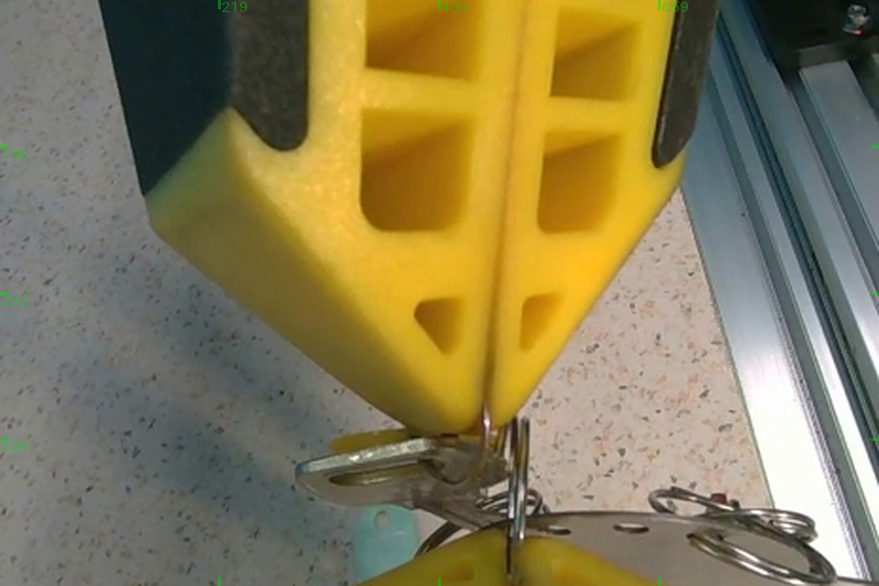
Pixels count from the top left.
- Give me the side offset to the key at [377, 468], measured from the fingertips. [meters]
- left 0.016 meters
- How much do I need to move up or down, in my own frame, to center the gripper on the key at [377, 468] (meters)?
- up 0.017 meters
